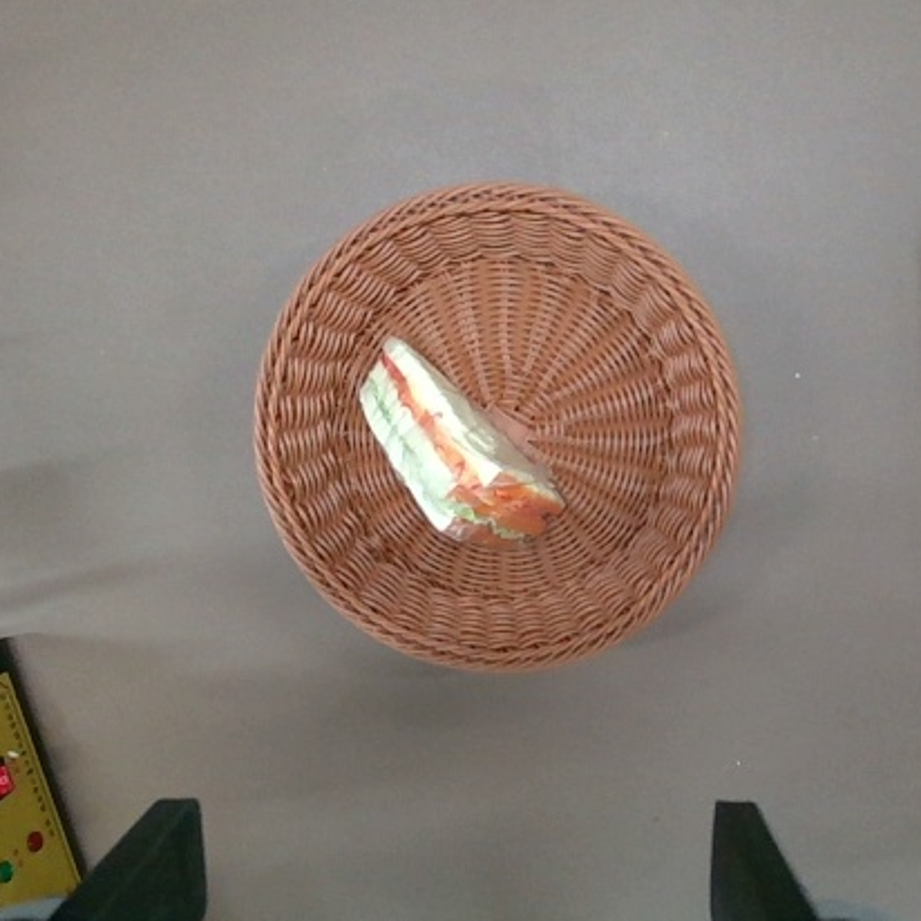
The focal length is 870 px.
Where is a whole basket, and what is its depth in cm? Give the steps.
Position in the image: (539, 300)
Edge pixels: (497, 184), (497, 669)
Apparent size = 669 - 184 = 485 px
Real size ≈ 29.0 cm
Depth = focal length * real size / apparent size = 870 * 29.0 / 485 = 52.0 cm
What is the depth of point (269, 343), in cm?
51.3
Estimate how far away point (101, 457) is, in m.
0.586
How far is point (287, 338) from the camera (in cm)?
51.4
